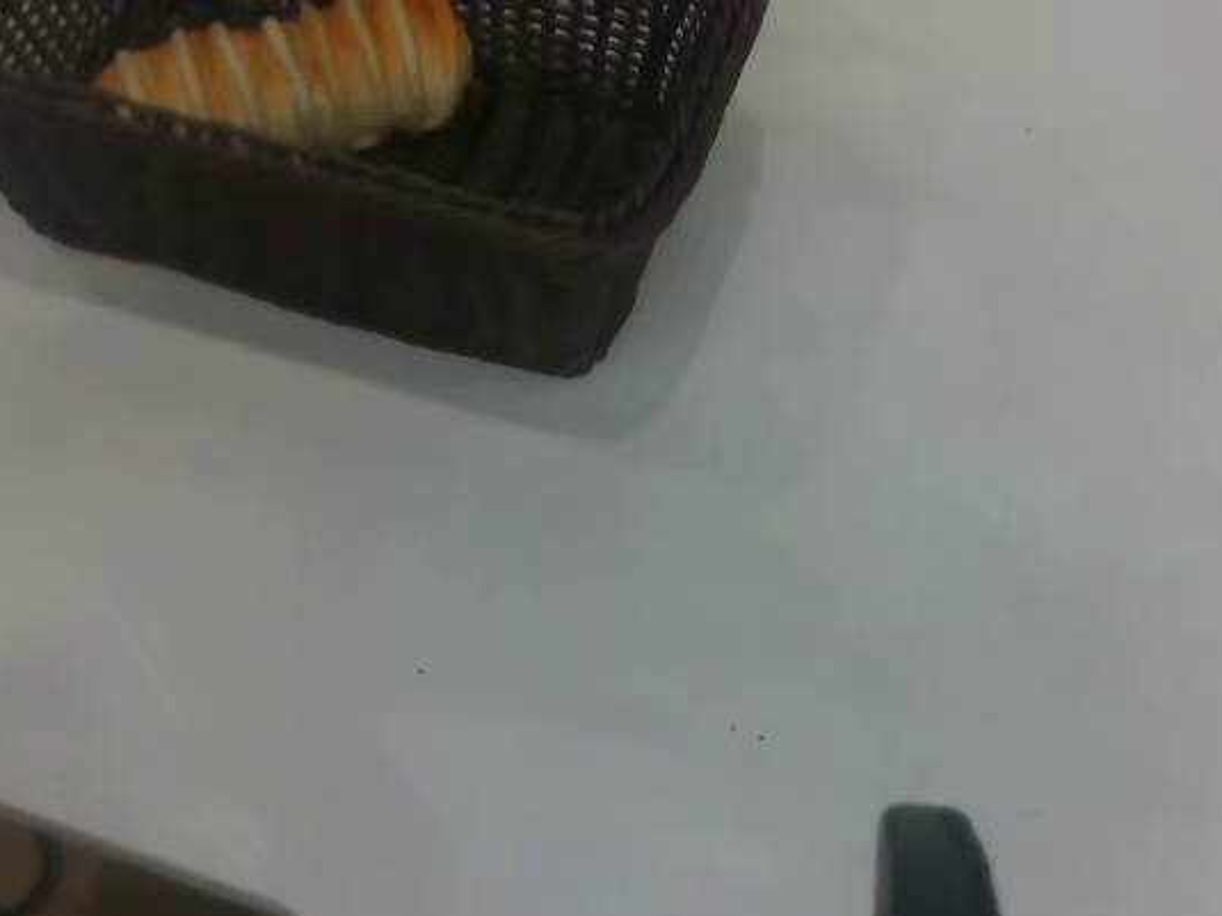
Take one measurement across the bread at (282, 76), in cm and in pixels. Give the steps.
Real size ≈ 14.0 cm
Opposite edges: (97, 76), (469, 76)
Apparent size = 469 - 97 = 372 px
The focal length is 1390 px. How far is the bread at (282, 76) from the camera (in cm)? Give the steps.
Depth = focal length · real size / apparent size = 1390 · 14.0 / 372 = 52.3 cm
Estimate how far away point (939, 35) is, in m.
0.654
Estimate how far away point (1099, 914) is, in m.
0.445
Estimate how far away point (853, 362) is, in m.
0.553
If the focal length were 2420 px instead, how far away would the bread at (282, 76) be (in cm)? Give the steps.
Depth = focal length · real size / apparent size = 2420 · 14.0 / 372 = 91.1 cm
